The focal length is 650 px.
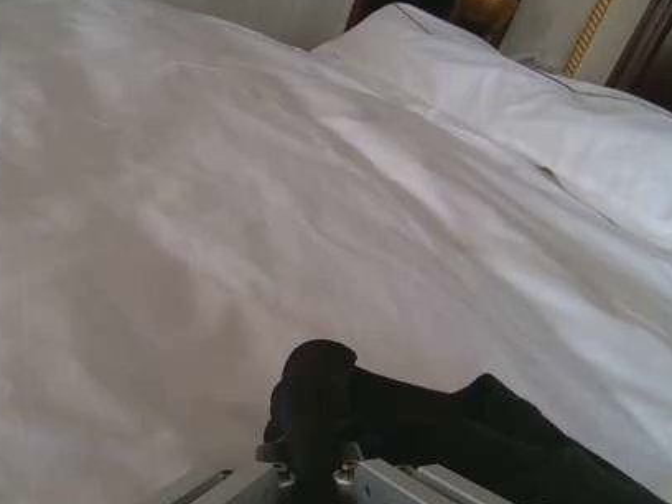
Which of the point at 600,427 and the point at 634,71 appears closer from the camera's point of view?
the point at 600,427

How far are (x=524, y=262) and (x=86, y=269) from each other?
1.214ft

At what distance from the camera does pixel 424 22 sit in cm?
137.8

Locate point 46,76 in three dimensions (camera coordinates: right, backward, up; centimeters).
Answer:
(-25.0, -55.0, 15.2)

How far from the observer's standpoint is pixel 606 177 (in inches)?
35.17

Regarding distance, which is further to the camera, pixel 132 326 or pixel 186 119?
pixel 186 119

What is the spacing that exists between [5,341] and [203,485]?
13.2 centimetres

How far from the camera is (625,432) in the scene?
0.397m

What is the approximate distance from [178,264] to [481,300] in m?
0.219

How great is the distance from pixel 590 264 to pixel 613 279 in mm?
24

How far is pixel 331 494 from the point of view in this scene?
6.38 inches

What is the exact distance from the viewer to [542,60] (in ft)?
7.896

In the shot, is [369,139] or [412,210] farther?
[369,139]

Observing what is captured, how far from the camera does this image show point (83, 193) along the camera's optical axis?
1.257 ft

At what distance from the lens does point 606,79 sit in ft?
7.012

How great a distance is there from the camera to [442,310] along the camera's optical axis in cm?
42.1

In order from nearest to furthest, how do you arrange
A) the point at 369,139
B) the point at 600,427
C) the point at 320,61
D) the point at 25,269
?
the point at 25,269, the point at 600,427, the point at 369,139, the point at 320,61

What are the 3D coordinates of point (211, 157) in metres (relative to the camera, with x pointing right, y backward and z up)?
(-0.103, -0.533, 0.077)

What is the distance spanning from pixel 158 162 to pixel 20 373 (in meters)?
0.281

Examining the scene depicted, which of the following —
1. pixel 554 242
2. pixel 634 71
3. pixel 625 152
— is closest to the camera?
pixel 554 242

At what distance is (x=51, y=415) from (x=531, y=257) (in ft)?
1.440

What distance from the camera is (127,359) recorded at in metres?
0.260

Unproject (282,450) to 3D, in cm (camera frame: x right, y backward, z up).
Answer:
(-1.5, -17.2, -5.4)
